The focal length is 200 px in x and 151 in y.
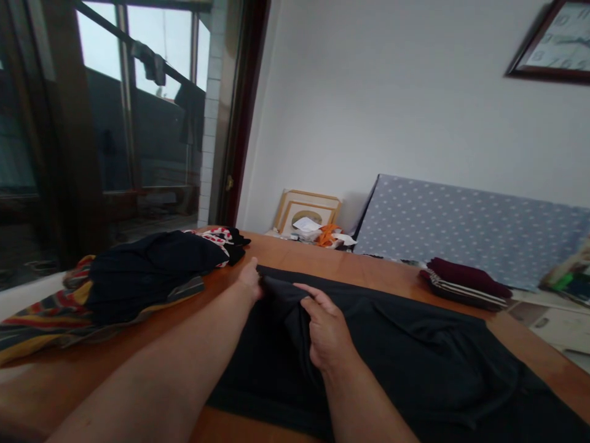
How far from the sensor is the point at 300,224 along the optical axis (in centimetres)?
156.9

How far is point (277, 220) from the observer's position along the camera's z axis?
5.661ft

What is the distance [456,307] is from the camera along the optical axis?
1.797 ft

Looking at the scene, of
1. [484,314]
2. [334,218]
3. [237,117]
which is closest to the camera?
[484,314]

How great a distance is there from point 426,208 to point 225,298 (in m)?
1.403

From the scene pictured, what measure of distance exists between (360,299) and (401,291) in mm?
179

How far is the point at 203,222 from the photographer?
5.291 ft

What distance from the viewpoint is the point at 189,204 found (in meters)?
1.795

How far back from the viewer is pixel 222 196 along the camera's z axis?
1.442 m

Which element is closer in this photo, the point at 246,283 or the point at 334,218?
the point at 246,283

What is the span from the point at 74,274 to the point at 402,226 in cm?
152.6

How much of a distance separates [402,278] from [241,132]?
1.401m

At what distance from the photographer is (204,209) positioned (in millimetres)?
1550

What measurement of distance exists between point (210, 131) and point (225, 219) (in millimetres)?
770

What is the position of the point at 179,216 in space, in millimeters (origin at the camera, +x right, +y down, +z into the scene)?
(-1097, -54, 1887)

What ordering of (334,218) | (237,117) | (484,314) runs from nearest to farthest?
(484,314) < (237,117) < (334,218)

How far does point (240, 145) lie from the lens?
134.0cm

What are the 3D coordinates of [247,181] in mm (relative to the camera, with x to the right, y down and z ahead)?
(-398, -443, 1676)

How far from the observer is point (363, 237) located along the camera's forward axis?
140.0cm

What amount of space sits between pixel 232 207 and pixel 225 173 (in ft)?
1.018

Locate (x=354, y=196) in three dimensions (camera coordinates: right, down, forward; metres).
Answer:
(0.451, -0.249, 1.491)

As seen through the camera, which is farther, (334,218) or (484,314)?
(334,218)
